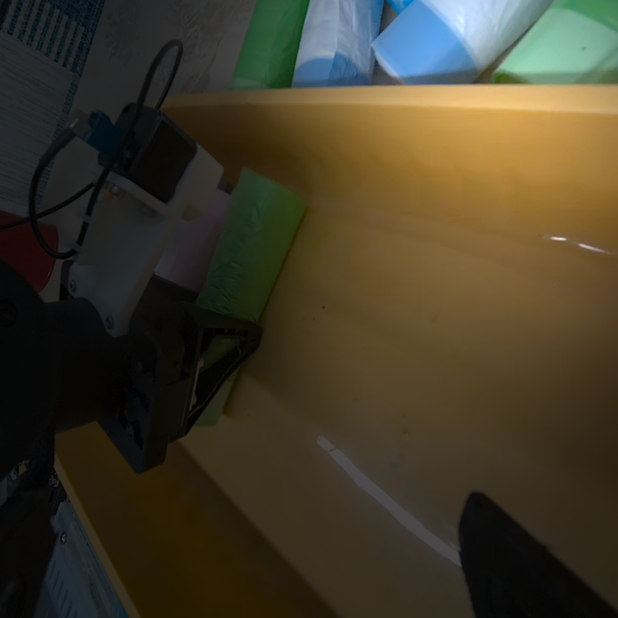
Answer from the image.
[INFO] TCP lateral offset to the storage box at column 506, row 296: 0.111m right.
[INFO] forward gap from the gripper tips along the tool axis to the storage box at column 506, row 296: 0.101m.
